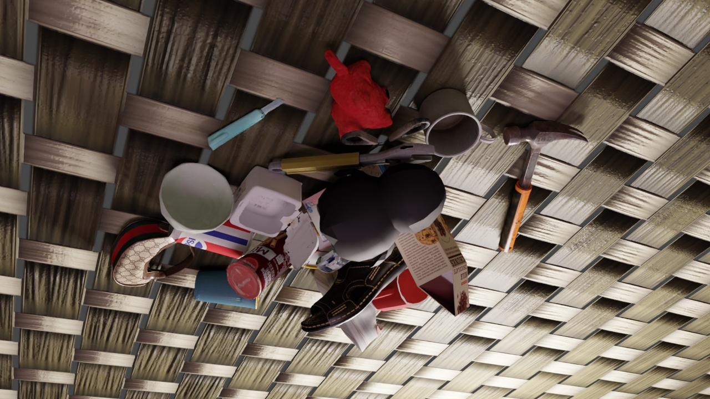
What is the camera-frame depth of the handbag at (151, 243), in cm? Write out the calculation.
Opposite edges: (110, 255), (194, 255)
Actual size across the line of sight ~ 15.3 cm
Size in pixels = 194 - 110 = 84 px
Focal length ~ 510 px
Distance = focal length * actual size / size in pixels = 510 * 15.3 / 84 = 92.9 cm
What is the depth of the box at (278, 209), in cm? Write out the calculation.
Opposite edges: (238, 187), (318, 245)
Actual size across the line of sight ~ 16.6 cm
Size in pixels = sqrt((318 - 238)**2 + (245 - 187)**2) = 99 px
Distance = focal length * actual size / size in pixels = 510 * 16.6 / 99 = 85.5 cm
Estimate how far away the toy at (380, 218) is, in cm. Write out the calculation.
Opposite edges: (325, 237), (434, 171)
Actual size across the line of sight ~ 19.0 cm
Size in pixels = sqrt((434 - 325)**2 + (237 - 171)**2) = 127 px
Distance = focal length * actual size / size in pixels = 510 * 19.0 / 127 = 76.3 cm
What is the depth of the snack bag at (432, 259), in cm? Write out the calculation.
Opposite edges: (420, 231), (462, 312)
Actual size across the line of sight ~ 15.9 cm
Size in pixels = sqrt((462 - 420)**2 + (312 - 231)**2) = 91 px
Distance = focal length * actual size / size in pixels = 510 * 15.9 / 91 = 89.1 cm
